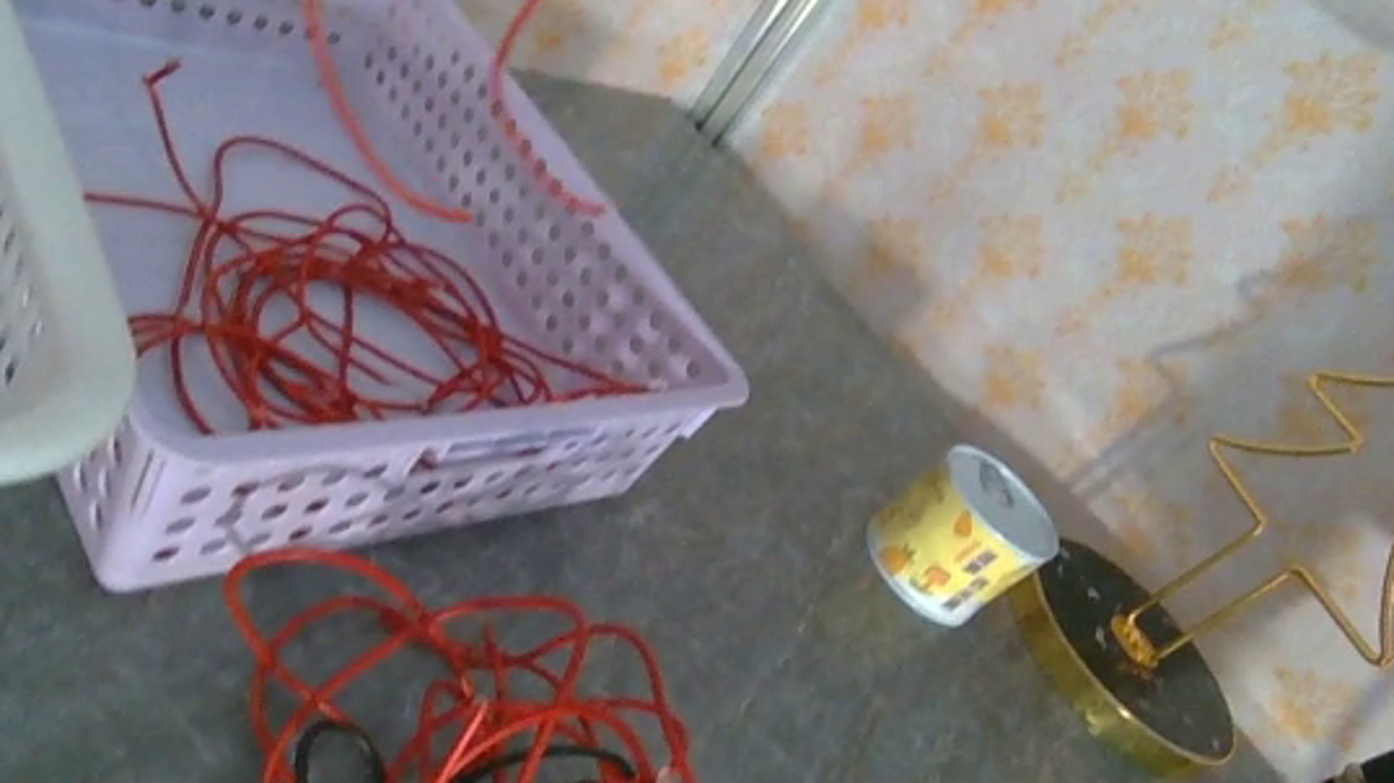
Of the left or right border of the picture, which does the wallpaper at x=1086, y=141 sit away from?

left

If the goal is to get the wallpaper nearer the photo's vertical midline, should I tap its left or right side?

right

